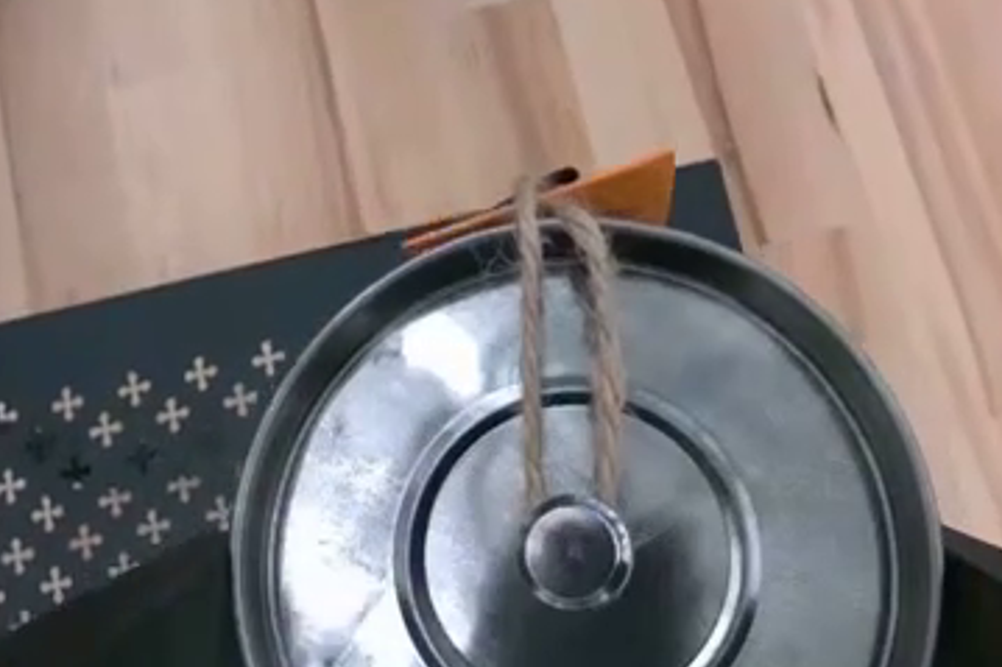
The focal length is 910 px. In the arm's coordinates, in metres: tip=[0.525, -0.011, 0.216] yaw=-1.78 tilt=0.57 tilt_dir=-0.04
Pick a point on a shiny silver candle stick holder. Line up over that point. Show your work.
Shiny silver candle stick holder: at (579, 553)
Going straight down, the gripper lands at: (579, 558)
Gap right in the image: about 0.000 m
Gap up in the image: about -0.001 m
Image right, in the arm's axes = (cos(yaw), sin(yaw)) = (cos(-1.78), sin(-1.78)) = (-0.208, -0.978)
Image up, in the arm's axes = (-sin(yaw), cos(yaw)) = (0.978, -0.208)
Move = gap right * image right + gap up * image up = 0.000 * (-0.208, -0.978) + (-0.001) * (0.978, -0.208) = (-0.001, 0.000) m
New position = tip + move = (0.525, -0.011) + (-0.001, 0.000) = (0.524, -0.011) m
Distance to move = sqrt((-0.001)^2 + 0.000^2) = 0.001 m
Lined up before the move (within 0.02 m)? 0.001 < 0.02, so yes
